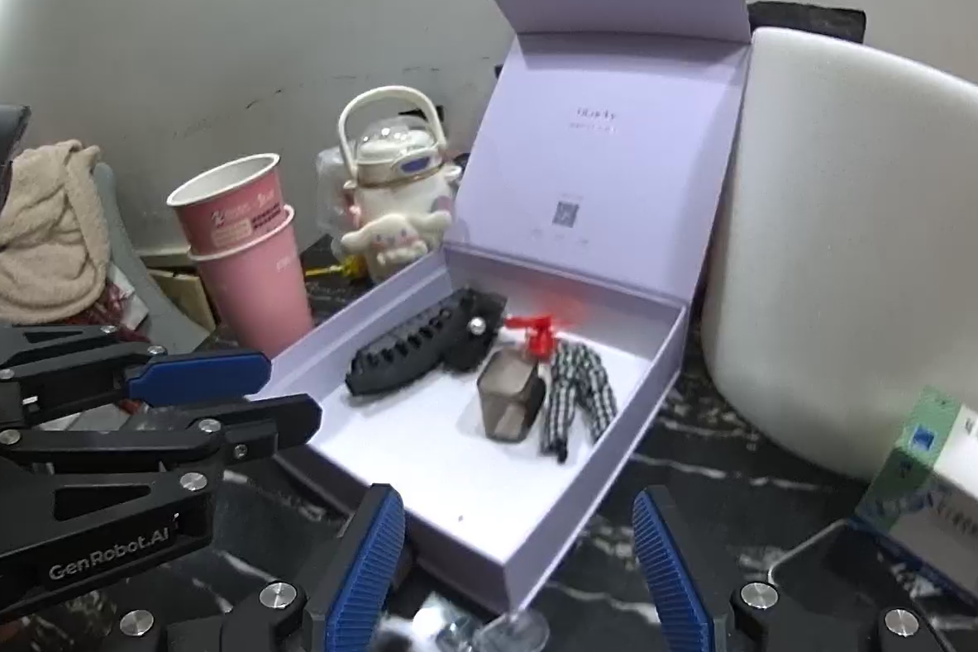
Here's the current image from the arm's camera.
(1) Imagine someone sliding the lilac gift box at pixel [591, 189] over to the plush charm at pixel [388, 241]. Right or left, in the image? Format: JSON
Solution: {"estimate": "left"}
(2) Is the plush charm at pixel [388, 241] skinnier than 0.7in? Format: JSON
Solution: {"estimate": false}
